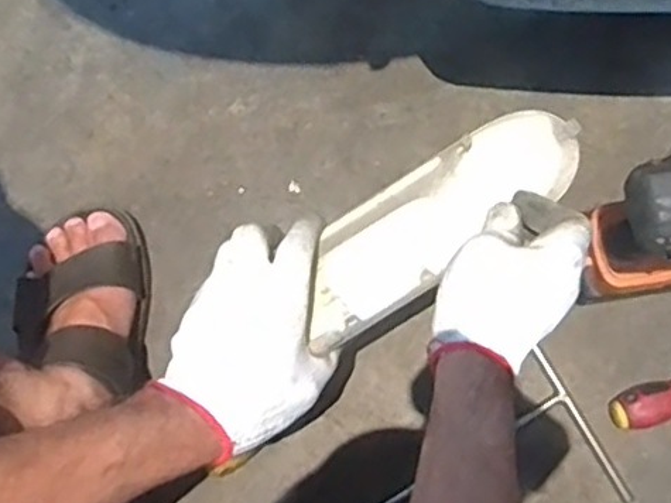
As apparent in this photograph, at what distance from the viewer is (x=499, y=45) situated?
70.7 centimetres

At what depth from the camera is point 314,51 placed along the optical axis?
2.413 feet

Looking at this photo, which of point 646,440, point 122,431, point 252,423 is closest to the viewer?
point 122,431

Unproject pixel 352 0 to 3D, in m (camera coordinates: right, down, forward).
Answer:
(0.016, -0.234, 0.731)

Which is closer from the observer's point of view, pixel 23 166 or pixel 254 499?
pixel 254 499

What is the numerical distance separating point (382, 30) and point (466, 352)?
0.390m

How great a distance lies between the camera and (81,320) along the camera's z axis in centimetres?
64.4

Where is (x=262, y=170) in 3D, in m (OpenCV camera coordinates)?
(-0.065, -0.074, 0.722)

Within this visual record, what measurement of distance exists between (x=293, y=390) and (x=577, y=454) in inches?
11.52

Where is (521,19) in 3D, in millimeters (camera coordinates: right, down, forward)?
(170, -213, 702)

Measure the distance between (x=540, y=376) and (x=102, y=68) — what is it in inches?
19.09

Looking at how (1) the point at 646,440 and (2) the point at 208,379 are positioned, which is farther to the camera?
(1) the point at 646,440

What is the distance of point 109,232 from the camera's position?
697mm

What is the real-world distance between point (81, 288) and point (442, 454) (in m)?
0.375

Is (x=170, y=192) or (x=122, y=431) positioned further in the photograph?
(x=170, y=192)

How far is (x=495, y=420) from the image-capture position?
1.352 ft

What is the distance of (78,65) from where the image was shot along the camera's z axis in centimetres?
75.8

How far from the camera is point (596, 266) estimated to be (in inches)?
23.59

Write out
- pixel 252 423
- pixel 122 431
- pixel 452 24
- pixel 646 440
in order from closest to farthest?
pixel 122 431 < pixel 252 423 < pixel 646 440 < pixel 452 24

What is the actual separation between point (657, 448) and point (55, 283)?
1.684ft

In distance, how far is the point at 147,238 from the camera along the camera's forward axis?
0.721 m

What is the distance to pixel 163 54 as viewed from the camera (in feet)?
2.466

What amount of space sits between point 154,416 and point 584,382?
374 mm
